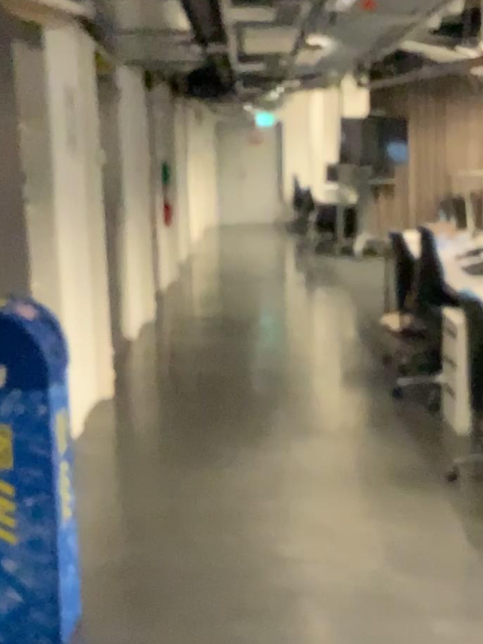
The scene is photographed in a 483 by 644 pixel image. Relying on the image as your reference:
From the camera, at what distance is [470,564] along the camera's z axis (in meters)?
4.16

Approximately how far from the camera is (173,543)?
4.45 meters

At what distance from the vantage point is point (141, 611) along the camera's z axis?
12.4 feet

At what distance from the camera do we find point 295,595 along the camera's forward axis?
12.8 feet
